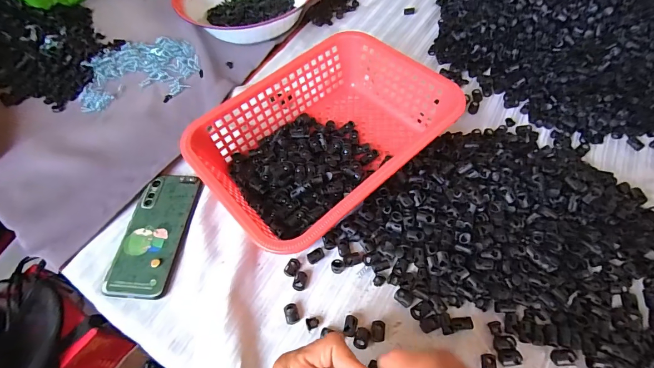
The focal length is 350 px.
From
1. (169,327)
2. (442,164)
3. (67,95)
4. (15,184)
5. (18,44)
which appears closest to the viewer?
(169,327)

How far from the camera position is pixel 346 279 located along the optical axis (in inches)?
15.33

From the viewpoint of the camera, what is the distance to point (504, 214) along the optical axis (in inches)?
15.16

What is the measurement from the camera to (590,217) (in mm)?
379

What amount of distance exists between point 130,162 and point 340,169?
0.991 ft

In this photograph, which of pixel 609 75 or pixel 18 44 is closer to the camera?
pixel 609 75

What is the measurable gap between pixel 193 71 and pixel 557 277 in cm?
59.5

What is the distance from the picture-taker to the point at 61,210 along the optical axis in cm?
45.3

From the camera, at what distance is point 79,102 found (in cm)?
55.9

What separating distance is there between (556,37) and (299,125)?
0.401 metres

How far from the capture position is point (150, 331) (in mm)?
366

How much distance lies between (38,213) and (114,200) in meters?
0.099

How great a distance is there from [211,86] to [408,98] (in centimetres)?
31.5

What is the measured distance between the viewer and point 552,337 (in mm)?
335

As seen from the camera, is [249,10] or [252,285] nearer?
[252,285]

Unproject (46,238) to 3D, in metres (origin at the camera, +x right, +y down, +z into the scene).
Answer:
(-0.345, 0.067, 0.428)

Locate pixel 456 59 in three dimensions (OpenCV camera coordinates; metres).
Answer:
(0.207, -0.199, 0.553)

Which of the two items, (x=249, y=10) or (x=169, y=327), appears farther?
(x=249, y=10)

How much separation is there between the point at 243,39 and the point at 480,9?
406mm

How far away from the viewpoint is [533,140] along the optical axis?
1.548ft

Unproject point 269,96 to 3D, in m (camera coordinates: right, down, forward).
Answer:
(-0.077, -0.117, 0.463)

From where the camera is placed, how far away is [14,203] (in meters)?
0.469

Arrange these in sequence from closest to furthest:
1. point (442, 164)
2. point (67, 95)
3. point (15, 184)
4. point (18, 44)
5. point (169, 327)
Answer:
point (169, 327) < point (442, 164) < point (15, 184) < point (67, 95) < point (18, 44)
